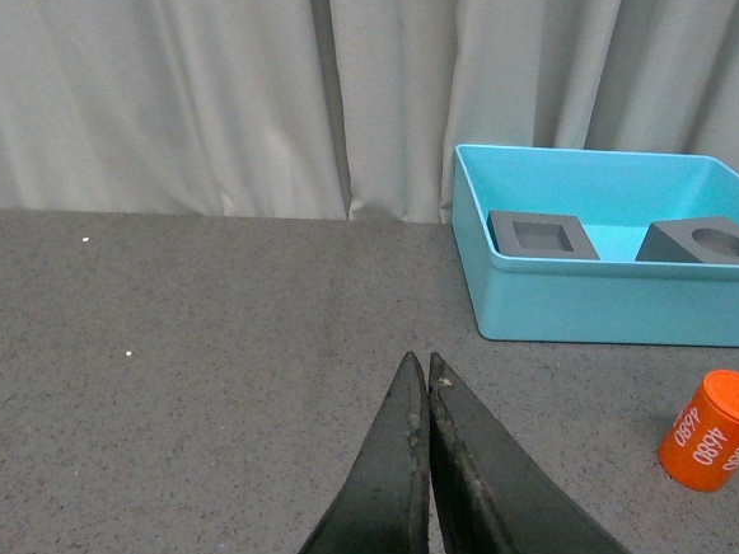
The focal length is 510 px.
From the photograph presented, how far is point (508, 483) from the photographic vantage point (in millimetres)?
65

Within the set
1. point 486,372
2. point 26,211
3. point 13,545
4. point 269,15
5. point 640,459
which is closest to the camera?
point 13,545

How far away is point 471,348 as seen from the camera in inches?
18.80

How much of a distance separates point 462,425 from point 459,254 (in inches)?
21.31

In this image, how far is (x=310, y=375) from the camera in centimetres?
44.2

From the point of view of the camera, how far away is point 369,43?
1.674 ft

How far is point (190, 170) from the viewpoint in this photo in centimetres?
62.6

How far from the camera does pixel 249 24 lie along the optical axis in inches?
20.89

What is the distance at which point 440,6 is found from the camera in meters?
0.529

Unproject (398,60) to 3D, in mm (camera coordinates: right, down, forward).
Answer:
(31, -231, 539)

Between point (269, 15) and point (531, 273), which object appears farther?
point (269, 15)

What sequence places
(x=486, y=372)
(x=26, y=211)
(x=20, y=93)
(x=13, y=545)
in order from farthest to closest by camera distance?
(x=26, y=211) > (x=20, y=93) > (x=486, y=372) > (x=13, y=545)

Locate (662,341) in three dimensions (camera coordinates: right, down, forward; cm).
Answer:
(27.9, 6.1, 48.3)

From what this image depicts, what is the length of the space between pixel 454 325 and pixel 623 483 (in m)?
0.197

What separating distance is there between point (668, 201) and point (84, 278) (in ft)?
2.334

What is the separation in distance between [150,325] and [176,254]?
12.5 cm

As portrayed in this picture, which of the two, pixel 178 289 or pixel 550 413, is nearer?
pixel 550 413

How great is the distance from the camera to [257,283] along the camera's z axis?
1.791 feet

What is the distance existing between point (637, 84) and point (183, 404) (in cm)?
59.1

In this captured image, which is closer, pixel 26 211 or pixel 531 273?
pixel 531 273

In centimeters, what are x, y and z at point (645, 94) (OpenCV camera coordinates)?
(32.0, -21.2, 58.6)

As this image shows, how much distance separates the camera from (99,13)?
515 mm

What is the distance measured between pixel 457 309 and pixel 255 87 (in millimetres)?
334
